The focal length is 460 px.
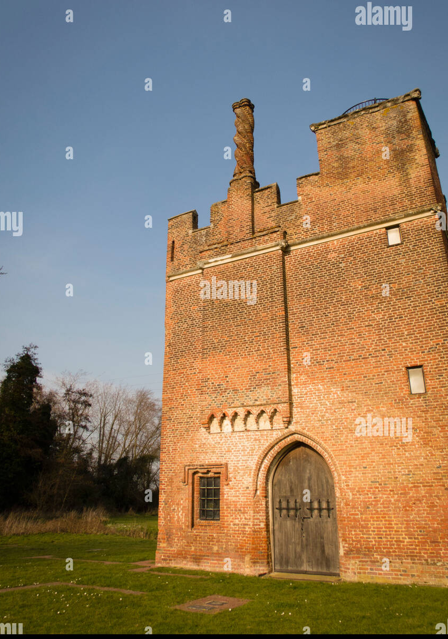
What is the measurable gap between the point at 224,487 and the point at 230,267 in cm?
646

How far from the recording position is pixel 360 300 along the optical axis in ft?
38.7

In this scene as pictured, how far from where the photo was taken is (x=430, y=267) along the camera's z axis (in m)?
11.0

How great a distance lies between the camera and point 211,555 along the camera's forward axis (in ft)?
39.8

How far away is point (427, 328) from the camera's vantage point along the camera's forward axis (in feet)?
35.1

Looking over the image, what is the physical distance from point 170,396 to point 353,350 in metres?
5.91

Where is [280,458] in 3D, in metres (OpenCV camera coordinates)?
(1.49, 3.69, 12.15)

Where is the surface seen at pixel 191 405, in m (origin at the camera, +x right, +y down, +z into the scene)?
(-0.99, 2.59, 13.80)

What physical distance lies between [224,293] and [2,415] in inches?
835

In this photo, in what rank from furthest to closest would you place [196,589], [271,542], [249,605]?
[271,542] → [196,589] → [249,605]

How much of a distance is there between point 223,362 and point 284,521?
14.9 feet

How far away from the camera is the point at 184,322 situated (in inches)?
585

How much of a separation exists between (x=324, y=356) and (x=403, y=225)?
3926 mm

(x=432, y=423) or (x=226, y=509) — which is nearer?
(x=432, y=423)

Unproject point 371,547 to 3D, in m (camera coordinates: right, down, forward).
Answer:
(3.27, 5.05, 10.18)

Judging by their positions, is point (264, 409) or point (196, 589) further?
point (264, 409)

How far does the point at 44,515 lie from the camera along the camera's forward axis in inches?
1021

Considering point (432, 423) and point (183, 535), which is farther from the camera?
point (183, 535)

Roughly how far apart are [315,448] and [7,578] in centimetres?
783

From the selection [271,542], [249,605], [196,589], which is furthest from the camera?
[271,542]

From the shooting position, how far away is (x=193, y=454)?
13257 millimetres

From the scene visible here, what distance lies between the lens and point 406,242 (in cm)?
1157

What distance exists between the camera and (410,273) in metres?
11.3
